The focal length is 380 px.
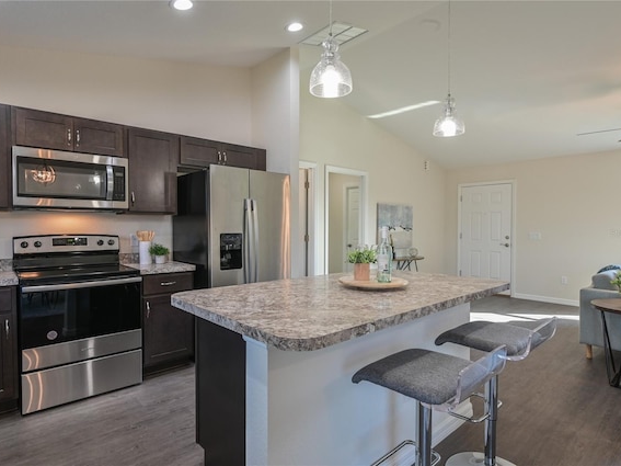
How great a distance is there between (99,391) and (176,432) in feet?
2.75

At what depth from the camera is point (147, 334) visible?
290 centimetres

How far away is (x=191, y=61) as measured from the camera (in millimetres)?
3625

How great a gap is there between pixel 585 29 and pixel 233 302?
3725 mm

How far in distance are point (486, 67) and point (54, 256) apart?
4450mm

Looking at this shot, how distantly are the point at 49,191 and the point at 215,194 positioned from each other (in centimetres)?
118

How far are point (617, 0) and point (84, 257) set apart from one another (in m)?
4.58

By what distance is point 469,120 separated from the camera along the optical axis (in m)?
5.30

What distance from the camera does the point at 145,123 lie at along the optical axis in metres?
3.43

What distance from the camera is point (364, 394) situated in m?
1.73

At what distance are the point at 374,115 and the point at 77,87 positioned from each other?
3.92m

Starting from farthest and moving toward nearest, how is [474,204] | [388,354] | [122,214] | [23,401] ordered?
1. [474,204]
2. [122,214]
3. [23,401]
4. [388,354]

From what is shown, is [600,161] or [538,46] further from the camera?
[600,161]

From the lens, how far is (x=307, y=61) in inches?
157

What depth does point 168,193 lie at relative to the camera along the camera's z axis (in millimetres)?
3286

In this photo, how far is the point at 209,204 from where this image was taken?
3.11 m

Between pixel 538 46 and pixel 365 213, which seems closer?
pixel 538 46

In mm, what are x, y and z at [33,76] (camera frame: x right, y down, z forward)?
(-2148, -1212, 2848)

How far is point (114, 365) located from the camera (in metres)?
2.70

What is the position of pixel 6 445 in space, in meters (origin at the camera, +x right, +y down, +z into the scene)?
(-1.69, 1.18, 2.03)

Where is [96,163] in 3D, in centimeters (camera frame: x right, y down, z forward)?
(-165, -53, 285)

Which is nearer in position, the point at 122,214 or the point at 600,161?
the point at 122,214

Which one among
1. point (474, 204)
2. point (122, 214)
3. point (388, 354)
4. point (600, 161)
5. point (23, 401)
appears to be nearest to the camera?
point (388, 354)
